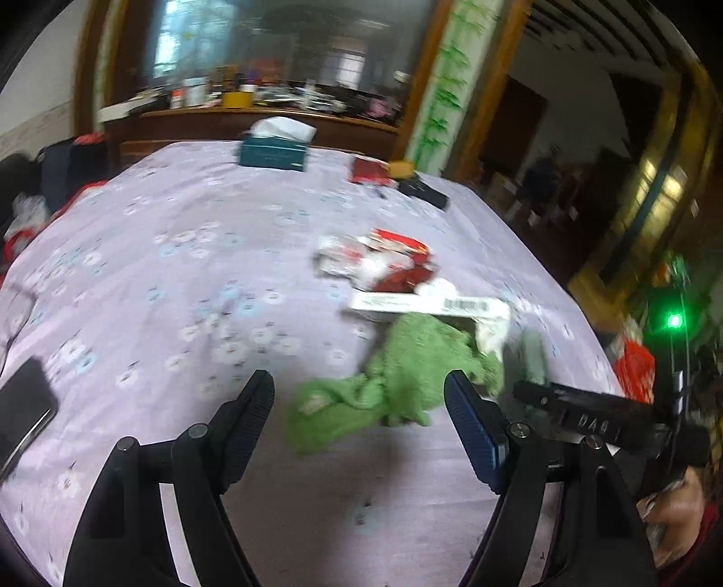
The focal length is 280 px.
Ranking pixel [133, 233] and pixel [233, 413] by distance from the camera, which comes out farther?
pixel [133, 233]
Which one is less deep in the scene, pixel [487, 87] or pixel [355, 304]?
pixel [355, 304]
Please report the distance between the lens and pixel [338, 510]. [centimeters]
13.4
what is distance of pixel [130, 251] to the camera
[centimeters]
24.2
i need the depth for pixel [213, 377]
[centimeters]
17.8
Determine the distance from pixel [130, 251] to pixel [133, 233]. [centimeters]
4.3
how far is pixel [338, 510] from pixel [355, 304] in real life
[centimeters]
15.0
